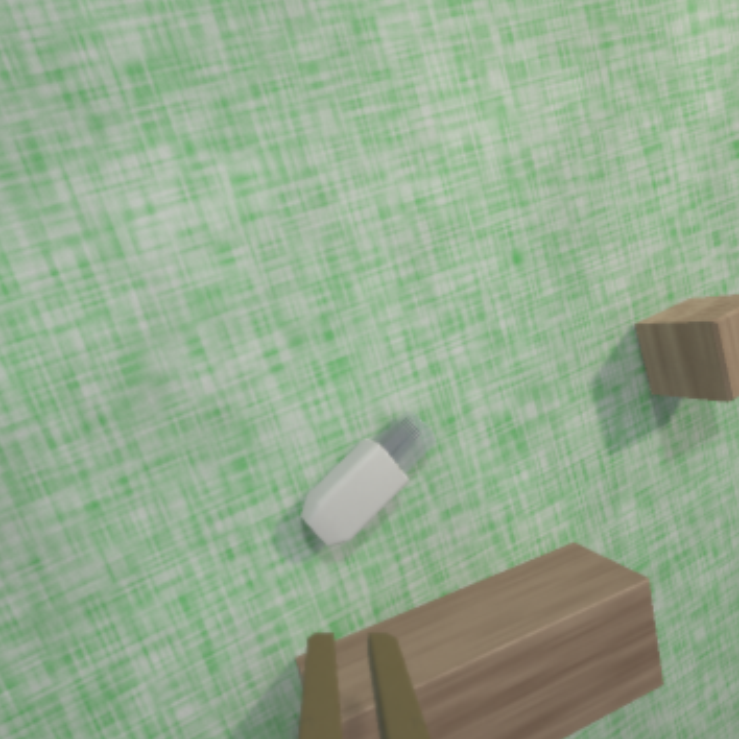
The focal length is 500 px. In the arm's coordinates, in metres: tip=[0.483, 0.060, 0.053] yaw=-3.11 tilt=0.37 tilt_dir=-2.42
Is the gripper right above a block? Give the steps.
Block: pixel (502, 671)
Going straight down, the gripper lands at: (273, 521)
Gap right in the picture ~ 0.059 m
Gap up in the picture ~ -0.038 m
Picture right, in the arm's axes = (cos(yaw), sin(yaw)) = (cos(-3.11), sin(-3.11)) = (-1.000, -0.032)
Picture up, in the arm's axes = (-sin(yaw), cos(yaw)) = (0.032, -1.000)
Move = gap right * picture right + gap up * picture up = 0.059 * (-1.000, -0.032) + (-0.038) * (0.032, -1.000) = (-0.060, 0.036) m
Goal = tip + move = (0.483, 0.060) + (-0.060, 0.036) = (0.423, 0.096) m
Length of the move = sqrt((-0.060)**2 + 0.036**2) = 0.070 m
Lined up (within 0.02 m)? 0.070 >= 0.02, so no
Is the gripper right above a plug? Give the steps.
Plug: pixel (366, 481)
Going straight down, the gripper lands at: (273, 521)
Gap right in the picture ~ 0.025 m
Gap up in the picture ~ 0.014 m
Picture right, in the arm's axes = (cos(yaw), sin(yaw)) = (cos(-3.11), sin(-3.11)) = (-1.000, -0.032)
Picture up, in the arm's axes = (-sin(yaw), cos(yaw)) = (0.032, -1.000)
Move = gap right * picture right + gap up * picture up = 0.025 * (-1.000, -0.032) + 0.014 * (0.032, -1.000) = (-0.025, -0.015) m
Goal = tip + move = (0.483, 0.060) + (-0.025, -0.015) = (0.458, 0.045) m
Length of the move = sqrt((-0.025)**2 + (-0.015)**2) = 0.029 m
Lined up (within 0.02 m)? 0.029 >= 0.02, so no
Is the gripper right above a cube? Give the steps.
Cube: pixel (712, 347)
Going straight down, the gripper lands at: (273, 521)
Gap right in the picture ~ 0.140 m
Gap up in the picture ~ 0.053 m
Picture right, in the arm's axes = (cos(yaw), sin(yaw)) = (cos(-3.11), sin(-3.11)) = (-1.000, -0.032)
Picture up, in the arm's axes = (-sin(yaw), cos(yaw)) = (0.032, -1.000)
Move = gap right * picture right + gap up * picture up = 0.140 * (-1.000, -0.032) + 0.053 * (0.032, -1.000) = (-0.138, -0.057) m
Goal = tip + move = (0.483, 0.060) + (-0.138, -0.057) = (0.345, 0.003) m
Length of the move = sqrt((-0.138)**2 + (-0.057)**2) = 0.149 m
Lined up (within 0.02 m)? 0.149 >= 0.02, so no
